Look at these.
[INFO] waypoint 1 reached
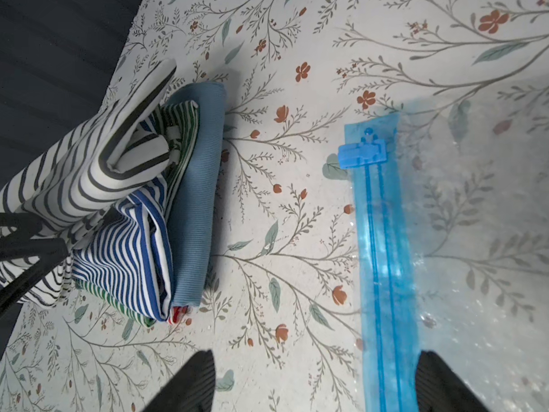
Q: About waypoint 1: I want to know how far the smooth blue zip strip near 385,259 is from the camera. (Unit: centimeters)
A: 17.3 cm
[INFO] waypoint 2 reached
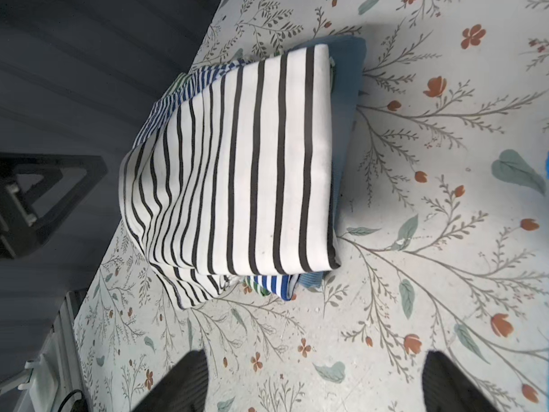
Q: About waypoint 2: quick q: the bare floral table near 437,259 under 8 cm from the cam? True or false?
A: false
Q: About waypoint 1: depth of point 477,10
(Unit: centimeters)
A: 18.3 cm
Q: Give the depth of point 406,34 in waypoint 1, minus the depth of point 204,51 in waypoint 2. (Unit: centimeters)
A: -26.4 cm
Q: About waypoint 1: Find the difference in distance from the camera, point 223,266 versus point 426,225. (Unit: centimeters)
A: 9.9 cm
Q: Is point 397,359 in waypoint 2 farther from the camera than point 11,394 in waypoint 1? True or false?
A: false
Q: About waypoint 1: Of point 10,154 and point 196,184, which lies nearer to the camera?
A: point 196,184
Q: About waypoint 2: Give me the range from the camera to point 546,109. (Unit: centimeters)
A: 15.8 cm
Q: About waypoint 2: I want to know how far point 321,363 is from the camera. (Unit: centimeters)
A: 22.7 cm
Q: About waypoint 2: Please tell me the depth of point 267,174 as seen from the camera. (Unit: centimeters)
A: 20.8 cm
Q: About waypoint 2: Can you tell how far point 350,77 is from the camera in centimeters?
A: 22.9 cm
